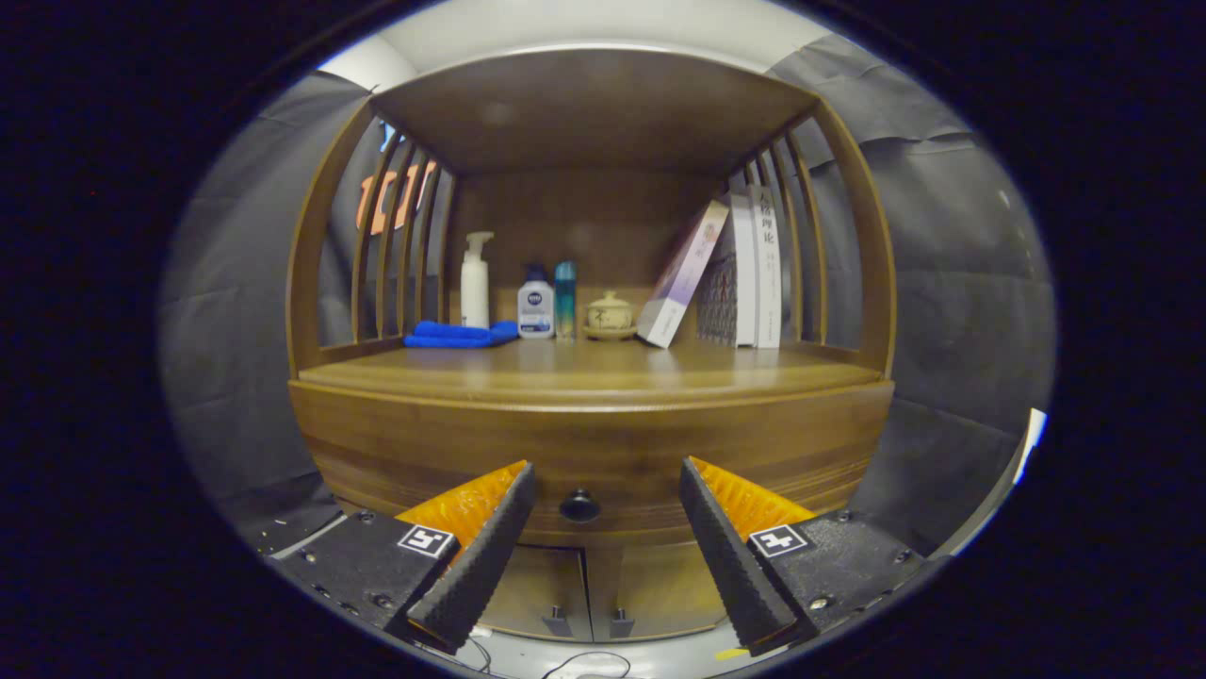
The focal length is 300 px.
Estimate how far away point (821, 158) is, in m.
0.66
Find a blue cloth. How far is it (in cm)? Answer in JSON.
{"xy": [458, 335], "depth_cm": 37.6}
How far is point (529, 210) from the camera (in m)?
0.53
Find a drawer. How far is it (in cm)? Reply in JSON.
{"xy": [594, 452], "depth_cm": 15.8}
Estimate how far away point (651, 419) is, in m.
0.16
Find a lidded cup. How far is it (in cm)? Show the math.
Position in the image: (611, 314)
Endpoints: (587, 315), (634, 315)
Span in pixels = 634 - 587 = 47 px
True span ≈ 7.7 cm
Depth = focal length * true span / span in pixels = 300 * 7.7 / 47 = 49.1 cm
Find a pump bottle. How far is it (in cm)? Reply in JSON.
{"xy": [475, 281], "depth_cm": 46.8}
